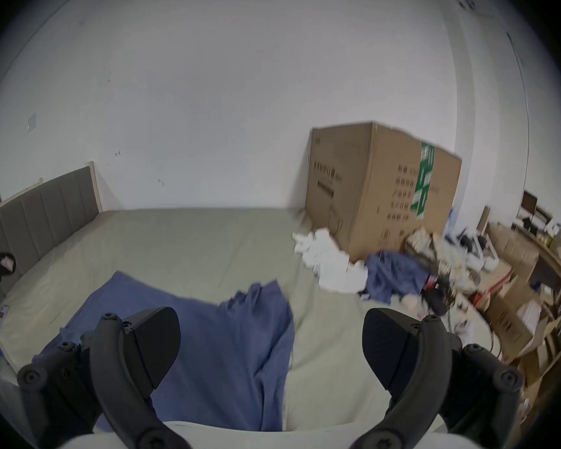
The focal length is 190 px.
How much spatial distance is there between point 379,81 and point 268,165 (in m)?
0.951

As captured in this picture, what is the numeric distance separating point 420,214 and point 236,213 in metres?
0.903

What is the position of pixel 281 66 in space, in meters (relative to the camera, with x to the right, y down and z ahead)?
(0.021, -0.888, 0.802)

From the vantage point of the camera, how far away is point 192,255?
2.047ft

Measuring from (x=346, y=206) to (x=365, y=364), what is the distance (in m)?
0.501

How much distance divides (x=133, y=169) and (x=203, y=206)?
56.3 centimetres

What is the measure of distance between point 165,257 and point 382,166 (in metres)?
0.799

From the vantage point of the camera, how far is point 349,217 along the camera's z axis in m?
0.616

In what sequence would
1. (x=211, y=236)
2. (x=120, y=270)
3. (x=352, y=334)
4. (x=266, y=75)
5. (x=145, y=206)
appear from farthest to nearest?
1. (x=145, y=206)
2. (x=266, y=75)
3. (x=211, y=236)
4. (x=120, y=270)
5. (x=352, y=334)

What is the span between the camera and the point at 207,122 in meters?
0.893

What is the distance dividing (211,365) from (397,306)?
20.94 inches

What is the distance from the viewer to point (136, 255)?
1.861 ft

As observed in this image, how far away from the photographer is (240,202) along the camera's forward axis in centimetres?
112.7

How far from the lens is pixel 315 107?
93.2cm

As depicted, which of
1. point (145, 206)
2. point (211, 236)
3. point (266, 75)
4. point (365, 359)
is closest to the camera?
point (365, 359)

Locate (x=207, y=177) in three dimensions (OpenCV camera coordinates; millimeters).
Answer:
(-432, -286, 1030)

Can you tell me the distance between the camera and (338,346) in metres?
0.360

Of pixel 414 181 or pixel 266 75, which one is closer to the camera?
pixel 414 181

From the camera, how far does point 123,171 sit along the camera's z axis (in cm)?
90.6

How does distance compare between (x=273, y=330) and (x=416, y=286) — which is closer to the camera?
(x=273, y=330)

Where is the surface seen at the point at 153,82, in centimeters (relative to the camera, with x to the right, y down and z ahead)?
(-73.7, -85.3, 71.1)

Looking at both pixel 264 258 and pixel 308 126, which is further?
pixel 308 126

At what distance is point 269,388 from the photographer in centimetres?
25.9
